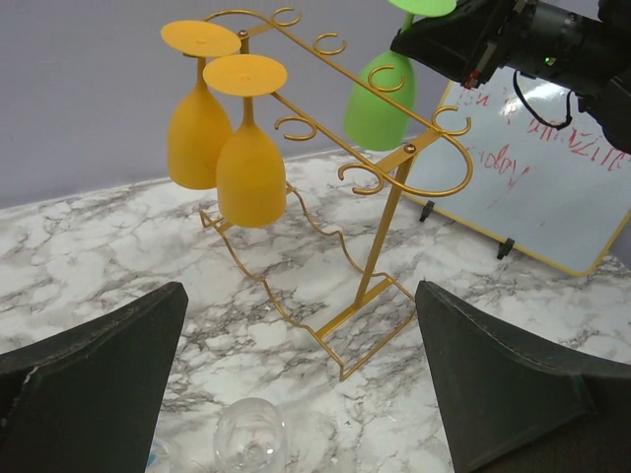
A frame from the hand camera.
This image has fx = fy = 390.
distance from camera to point [136, 436] = 4.3 inches
larger camera distance point [348, 348] or point [374, 29] = point [374, 29]
depth margin point [147, 214] over point [576, 453] = 23.8 inches
range point [348, 348] to point [136, 436] = 18.3 inches
point [78, 257] z-depth = 23.7 inches
